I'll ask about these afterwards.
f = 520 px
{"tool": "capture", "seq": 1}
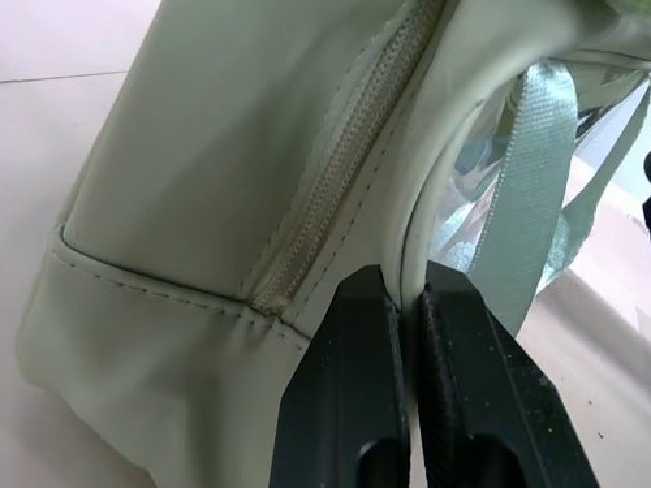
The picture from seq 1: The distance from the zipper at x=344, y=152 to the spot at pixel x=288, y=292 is 3.3 cm.
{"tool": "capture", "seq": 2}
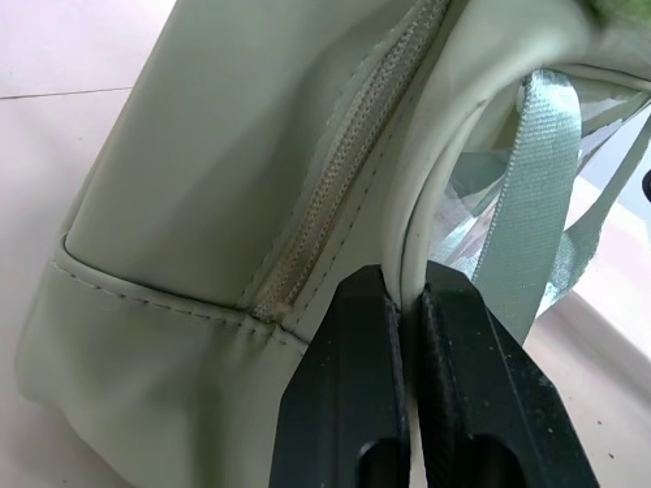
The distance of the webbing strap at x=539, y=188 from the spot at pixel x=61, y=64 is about 26.9 cm.
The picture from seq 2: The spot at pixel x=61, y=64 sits 28.2 cm from the camera.
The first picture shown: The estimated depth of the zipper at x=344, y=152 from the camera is 10.0 cm.
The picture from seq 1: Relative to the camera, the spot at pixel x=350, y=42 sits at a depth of 9.5 cm.
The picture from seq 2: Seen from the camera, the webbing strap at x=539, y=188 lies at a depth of 10.8 cm.
